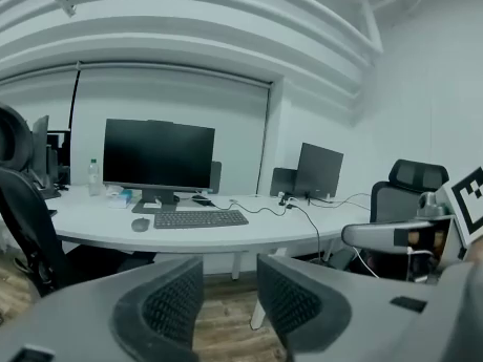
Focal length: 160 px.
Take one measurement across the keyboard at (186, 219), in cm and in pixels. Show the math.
Actual size ~ 41.3 cm
Edges: (154, 220), (244, 218)
Apparent size = sqrt((244 - 154)**2 + (220 - 218)**2) = 90 px
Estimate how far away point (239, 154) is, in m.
1.39
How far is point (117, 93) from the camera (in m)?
1.06
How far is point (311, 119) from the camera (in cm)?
128.0
